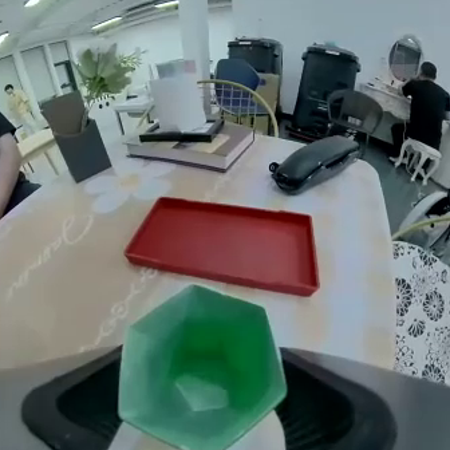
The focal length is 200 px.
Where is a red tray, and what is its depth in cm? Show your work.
Pixel: (241, 245)
Opposite edges: (139, 227), (315, 257)
Span in the image = √((315 − 139)² + (257 − 227)²) = 179 px
True span ≈ 20.6 cm
Distance = focal length × true span ÷ span in the image = 200 × 20.6 ÷ 179 = 23.0 cm
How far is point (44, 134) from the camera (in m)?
1.397
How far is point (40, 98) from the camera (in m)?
3.164
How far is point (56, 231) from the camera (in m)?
0.264
